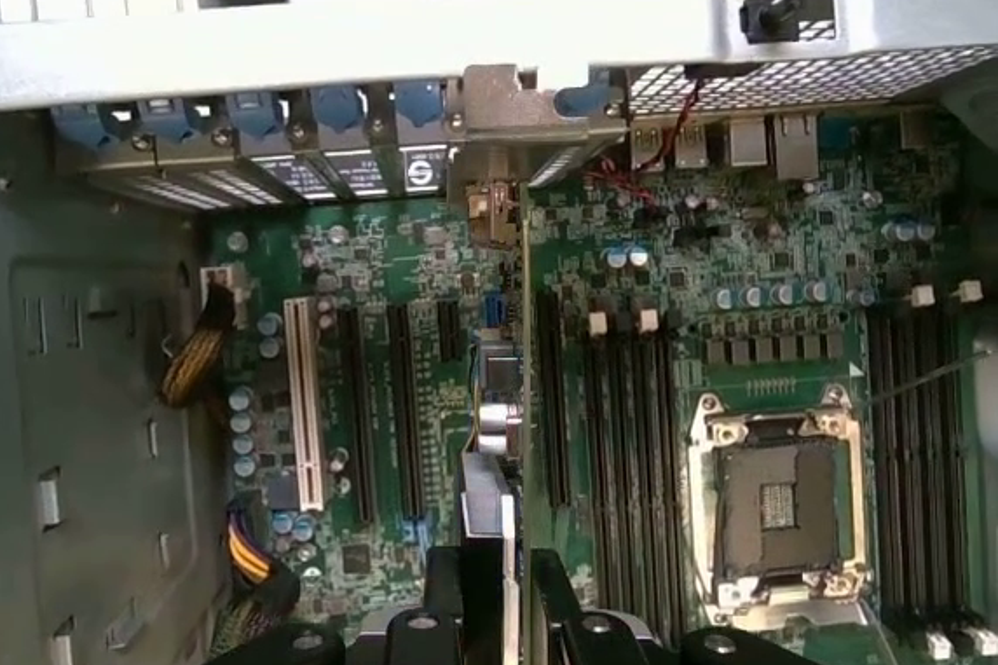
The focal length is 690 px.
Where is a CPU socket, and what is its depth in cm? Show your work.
Location: (772, 503)
Endpoints: (772, 412), (783, 626)
Size in the image = √((783 − 772)² + (626 − 412)²) = 214 px
Real size ≈ 9.2 cm
Depth = focal length × real size / size in the image = 690 × 9.2 / 214 = 29.7 cm
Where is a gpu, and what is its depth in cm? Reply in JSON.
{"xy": [485, 514], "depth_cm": 12.8}
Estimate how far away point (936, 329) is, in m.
0.29
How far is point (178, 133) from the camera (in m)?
0.17
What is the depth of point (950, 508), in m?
0.29
